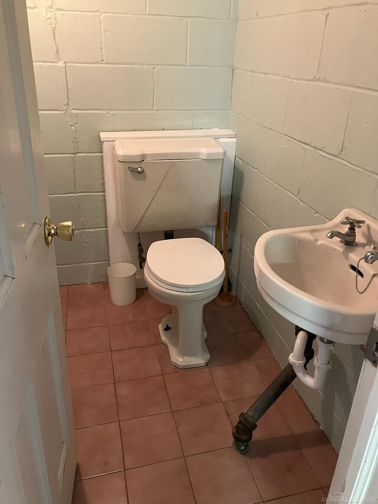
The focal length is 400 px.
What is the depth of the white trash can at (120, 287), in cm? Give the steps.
Endpoints: (121, 262), (121, 306)
True size ≈ 25.5 cm
Size in pixels = 306 - 262 = 44 px
Depth = focal length × true size / size in pixels = 400 × 25.5 / 44 = 231.8 cm
